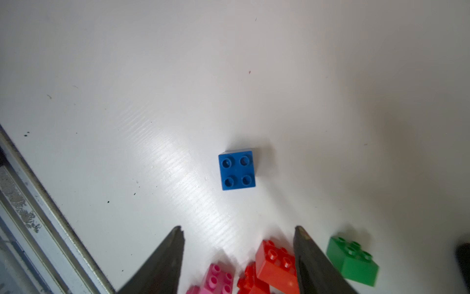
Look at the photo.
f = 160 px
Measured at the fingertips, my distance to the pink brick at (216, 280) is 11.5 cm.
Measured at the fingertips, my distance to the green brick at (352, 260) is 13.3 cm.
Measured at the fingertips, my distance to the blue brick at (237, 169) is 6.4 cm.
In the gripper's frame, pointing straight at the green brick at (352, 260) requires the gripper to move down.
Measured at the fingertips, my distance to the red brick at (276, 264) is 9.8 cm.
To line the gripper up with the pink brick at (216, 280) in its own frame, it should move 2.5 cm left and 10.8 cm down.
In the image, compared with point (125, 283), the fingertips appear higher.
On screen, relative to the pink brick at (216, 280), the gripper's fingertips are higher.
